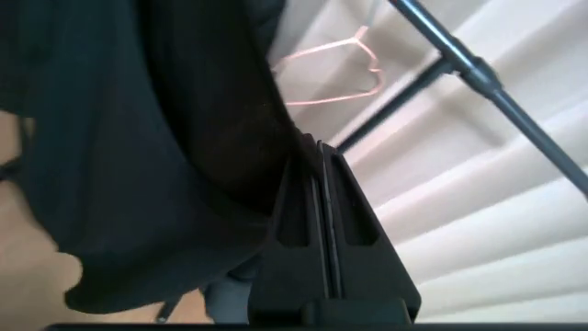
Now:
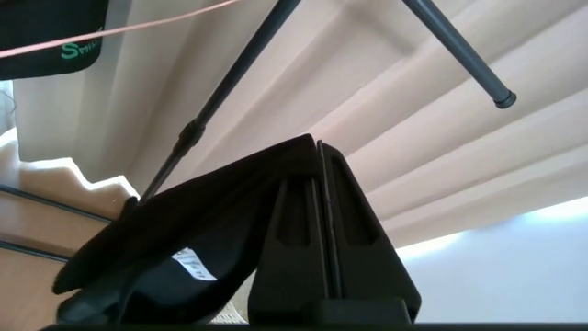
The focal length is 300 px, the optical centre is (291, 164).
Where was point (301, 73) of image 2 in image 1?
[392, 149]
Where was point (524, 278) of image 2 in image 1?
out of view
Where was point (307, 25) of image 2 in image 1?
[405, 111]
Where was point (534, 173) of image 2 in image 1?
out of view
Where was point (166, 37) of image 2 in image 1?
[288, 106]
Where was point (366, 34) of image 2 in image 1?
[457, 125]
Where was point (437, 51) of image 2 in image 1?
[526, 148]
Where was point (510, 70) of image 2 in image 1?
out of view
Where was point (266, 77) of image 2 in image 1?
[360, 148]
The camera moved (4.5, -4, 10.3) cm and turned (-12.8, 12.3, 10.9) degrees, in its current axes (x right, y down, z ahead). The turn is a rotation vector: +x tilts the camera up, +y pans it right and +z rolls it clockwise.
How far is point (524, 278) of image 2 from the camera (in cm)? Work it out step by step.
In image 1: out of view, so can't triangulate
Depth by eye ≈ 84.9 cm
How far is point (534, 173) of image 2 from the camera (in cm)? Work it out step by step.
In image 1: out of view, so can't triangulate
Depth by eye ≈ 84.7 cm
